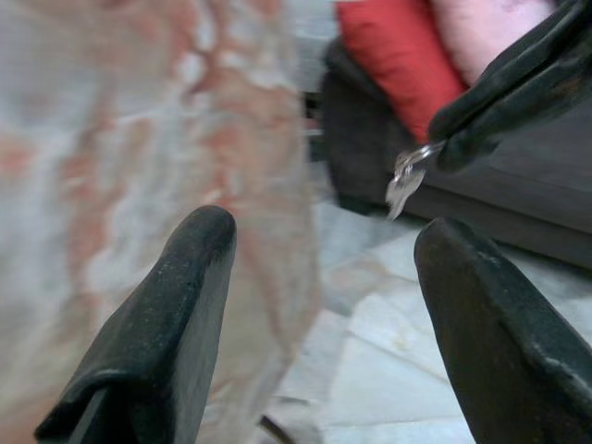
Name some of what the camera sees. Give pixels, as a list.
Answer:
- keys [403, 180]

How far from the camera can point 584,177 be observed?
796mm

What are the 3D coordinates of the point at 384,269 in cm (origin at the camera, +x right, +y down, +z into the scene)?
(24.5, 12.1, 102.4)

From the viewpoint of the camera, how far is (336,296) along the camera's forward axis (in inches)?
38.31

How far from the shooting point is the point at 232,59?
316mm

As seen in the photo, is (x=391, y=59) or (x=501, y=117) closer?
(x=501, y=117)

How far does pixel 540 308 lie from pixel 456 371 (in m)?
0.026

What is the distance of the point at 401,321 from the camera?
91.5 centimetres

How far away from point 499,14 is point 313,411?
936 mm

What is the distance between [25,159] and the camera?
0.636 ft

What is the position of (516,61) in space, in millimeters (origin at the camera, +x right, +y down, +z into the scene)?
(87, -65, 144)

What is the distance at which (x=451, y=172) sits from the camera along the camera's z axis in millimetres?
165

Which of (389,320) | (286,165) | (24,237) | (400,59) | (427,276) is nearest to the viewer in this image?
(427,276)

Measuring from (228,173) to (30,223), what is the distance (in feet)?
0.568

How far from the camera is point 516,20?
0.786 m

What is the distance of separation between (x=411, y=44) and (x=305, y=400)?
0.810m

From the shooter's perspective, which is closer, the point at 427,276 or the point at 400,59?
the point at 427,276

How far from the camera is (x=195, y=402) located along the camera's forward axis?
70 mm
